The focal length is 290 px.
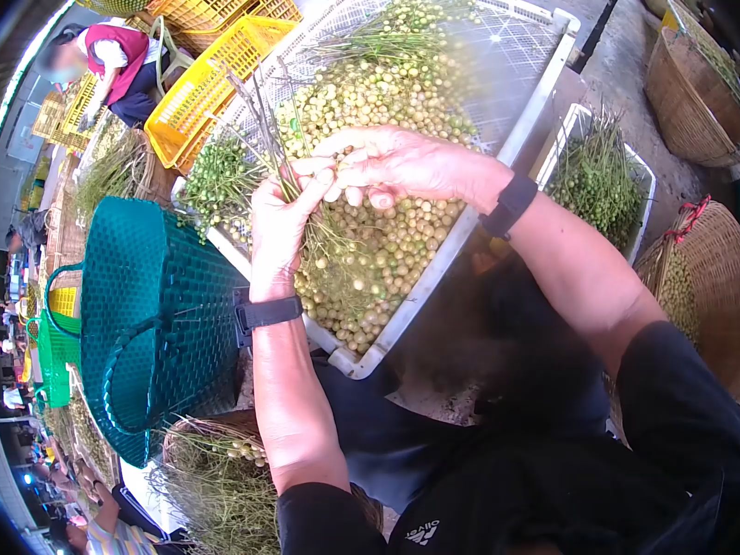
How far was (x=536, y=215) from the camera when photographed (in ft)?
0.669

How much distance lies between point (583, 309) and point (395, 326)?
0.248 metres

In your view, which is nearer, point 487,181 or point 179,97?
point 487,181

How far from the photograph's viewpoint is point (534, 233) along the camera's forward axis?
0.694 feet

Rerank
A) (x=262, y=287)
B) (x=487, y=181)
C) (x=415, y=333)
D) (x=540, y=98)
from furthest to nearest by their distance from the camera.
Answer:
1. (x=415, y=333)
2. (x=540, y=98)
3. (x=262, y=287)
4. (x=487, y=181)

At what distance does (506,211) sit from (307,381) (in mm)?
245

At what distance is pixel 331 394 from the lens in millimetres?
368

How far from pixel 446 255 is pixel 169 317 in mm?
491

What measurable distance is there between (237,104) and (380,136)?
50.5 centimetres

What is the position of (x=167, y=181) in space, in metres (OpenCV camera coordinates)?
(-0.659, -0.311, 0.717)

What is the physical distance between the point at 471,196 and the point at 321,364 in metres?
0.291

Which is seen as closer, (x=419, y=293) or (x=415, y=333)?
(x=419, y=293)

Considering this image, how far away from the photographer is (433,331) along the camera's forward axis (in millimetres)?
703

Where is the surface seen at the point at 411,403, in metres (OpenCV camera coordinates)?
(0.114, 0.341, 0.711)

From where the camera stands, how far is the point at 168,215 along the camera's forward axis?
17.23 inches

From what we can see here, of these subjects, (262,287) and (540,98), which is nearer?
(262,287)

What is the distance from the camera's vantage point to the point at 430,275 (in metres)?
0.378

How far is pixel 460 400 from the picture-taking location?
673mm

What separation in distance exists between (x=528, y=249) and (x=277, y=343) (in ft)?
0.822

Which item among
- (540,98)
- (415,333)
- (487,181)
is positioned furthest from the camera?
(415,333)

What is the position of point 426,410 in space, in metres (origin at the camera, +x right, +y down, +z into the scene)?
(0.153, 0.358, 0.696)

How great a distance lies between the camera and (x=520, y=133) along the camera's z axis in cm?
33.2

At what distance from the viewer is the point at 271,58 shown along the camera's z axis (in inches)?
19.85
